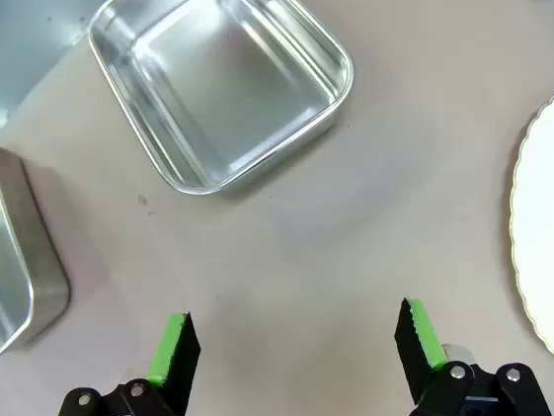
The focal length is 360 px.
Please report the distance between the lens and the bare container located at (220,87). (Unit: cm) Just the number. 25.6
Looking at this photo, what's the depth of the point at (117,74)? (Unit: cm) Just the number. 22.5
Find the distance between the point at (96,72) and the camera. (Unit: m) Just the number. 0.280
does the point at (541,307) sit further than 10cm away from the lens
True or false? True
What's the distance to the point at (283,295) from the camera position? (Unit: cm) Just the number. 23.6
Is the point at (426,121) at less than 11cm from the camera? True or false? False
